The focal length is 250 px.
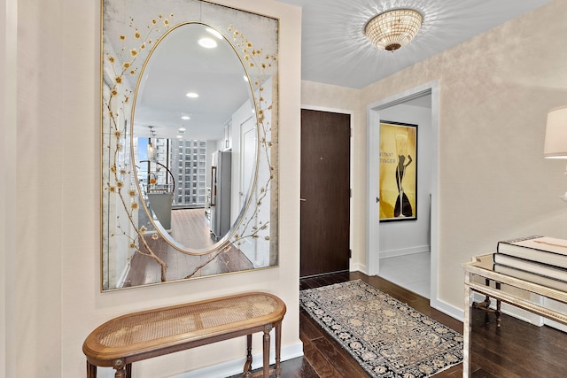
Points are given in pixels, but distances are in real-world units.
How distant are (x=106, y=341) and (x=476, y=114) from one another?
3.11m

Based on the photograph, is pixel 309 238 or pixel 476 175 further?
pixel 309 238

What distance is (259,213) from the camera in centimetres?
176

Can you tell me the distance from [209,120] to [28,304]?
125 centimetres

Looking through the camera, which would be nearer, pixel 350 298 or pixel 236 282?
pixel 236 282

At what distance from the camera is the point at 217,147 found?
67.7 inches

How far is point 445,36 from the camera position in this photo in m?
2.29

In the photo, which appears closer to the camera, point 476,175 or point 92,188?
point 92,188

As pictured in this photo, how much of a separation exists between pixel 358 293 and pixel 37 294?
8.90 feet

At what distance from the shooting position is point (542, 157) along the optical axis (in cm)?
185

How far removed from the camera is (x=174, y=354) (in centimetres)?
152

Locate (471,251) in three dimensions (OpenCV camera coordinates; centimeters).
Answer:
(172, 57, 230)

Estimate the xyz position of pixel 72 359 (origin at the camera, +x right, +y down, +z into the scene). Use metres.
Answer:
(-1.12, 0.91, 1.33)

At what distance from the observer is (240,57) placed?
1.67 meters

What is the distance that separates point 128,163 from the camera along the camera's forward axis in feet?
4.75

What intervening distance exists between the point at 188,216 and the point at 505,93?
2.67m

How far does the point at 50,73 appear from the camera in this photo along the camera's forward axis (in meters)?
1.21

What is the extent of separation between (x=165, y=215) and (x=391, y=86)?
299cm

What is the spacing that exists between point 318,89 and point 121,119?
2598 millimetres

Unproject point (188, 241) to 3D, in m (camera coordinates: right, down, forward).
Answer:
(-0.60, 0.33, 1.60)

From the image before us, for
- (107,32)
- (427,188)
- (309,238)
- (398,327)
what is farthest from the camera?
(427,188)

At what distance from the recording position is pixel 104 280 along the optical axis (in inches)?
54.7

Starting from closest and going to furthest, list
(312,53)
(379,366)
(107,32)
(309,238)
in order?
(107,32)
(379,366)
(312,53)
(309,238)
